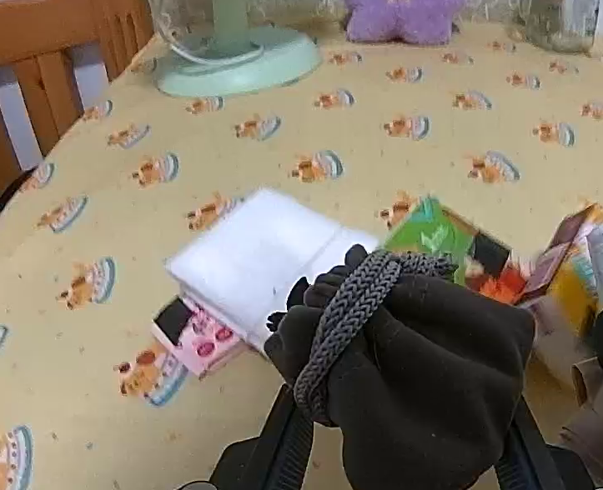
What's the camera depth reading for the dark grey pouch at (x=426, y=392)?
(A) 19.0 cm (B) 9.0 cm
(B)
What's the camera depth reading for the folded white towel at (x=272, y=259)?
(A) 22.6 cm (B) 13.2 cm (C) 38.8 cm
(A)
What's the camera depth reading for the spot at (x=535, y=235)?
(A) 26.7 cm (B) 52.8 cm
(A)
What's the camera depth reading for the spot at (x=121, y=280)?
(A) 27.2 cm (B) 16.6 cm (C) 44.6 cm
(A)
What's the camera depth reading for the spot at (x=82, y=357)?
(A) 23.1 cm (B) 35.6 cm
(A)
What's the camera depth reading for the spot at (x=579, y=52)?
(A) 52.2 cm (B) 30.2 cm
(A)
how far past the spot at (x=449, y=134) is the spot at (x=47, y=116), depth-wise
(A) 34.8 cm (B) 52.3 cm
(A)
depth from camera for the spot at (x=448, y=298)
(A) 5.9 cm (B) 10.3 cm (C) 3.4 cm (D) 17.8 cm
(B)
